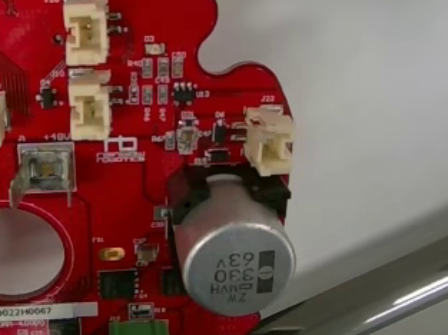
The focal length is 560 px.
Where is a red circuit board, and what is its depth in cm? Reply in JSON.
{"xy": [15, 10], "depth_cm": 8.0}
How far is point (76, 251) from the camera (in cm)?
9.8
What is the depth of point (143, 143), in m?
0.09
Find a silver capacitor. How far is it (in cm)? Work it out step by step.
Location: (232, 252)
Edges: (189, 213), (277, 297)
Span in pixels = sqrt((277 - 189)^2 + (297 - 213)^2) = 122 px
True span ≈ 1.9 cm
Distance = focal length * true span / span in pixels = 560 * 1.9 / 122 = 8.7 cm
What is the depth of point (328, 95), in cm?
11.3
